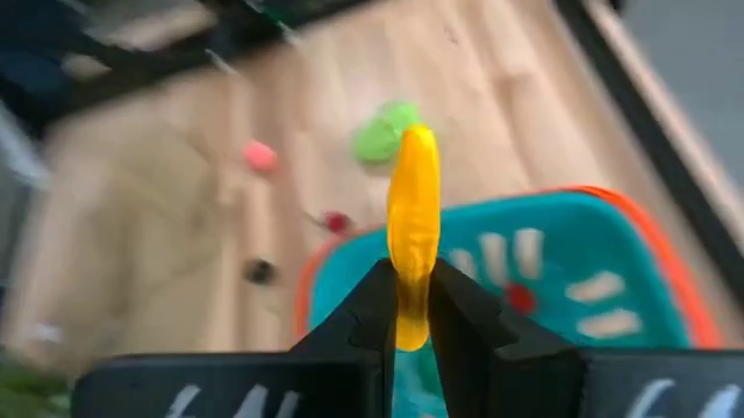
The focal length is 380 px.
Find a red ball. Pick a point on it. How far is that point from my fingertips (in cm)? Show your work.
Where the fingertips would meet: pixel (415, 274), depth ~ 10.9 cm
Red ball: pixel (520, 297), depth ~ 30.3 cm
Ahead = object depth - fingertip depth = 30.3 - 10.9 = 19.4 cm
Right of the fingertips ~ 10.3 cm
Down from the fingertips ~ 5.2 cm
Total distance = sqrt(ahead**2 + right**2 + down**2) = sqrt(19.4**2 + 10.3**2 + 5.2**2) = 22.6 cm
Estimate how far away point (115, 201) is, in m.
0.44
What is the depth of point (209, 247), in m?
0.40
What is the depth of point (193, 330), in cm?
37.6
